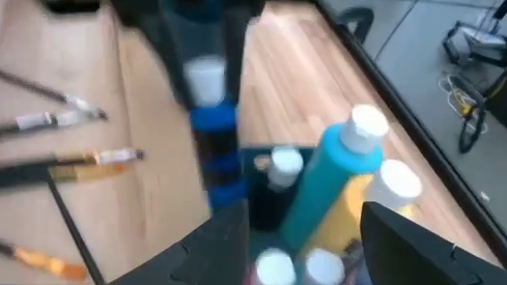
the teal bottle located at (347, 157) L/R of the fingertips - Right
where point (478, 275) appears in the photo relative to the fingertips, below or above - Below
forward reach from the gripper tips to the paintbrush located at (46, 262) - 5.5 inches
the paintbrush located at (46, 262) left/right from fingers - Left: 8.1 inches
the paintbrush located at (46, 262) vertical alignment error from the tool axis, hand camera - Down: 4.2 inches
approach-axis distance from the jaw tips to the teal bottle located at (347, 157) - 5.4 inches
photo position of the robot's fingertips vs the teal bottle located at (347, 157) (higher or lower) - Lower
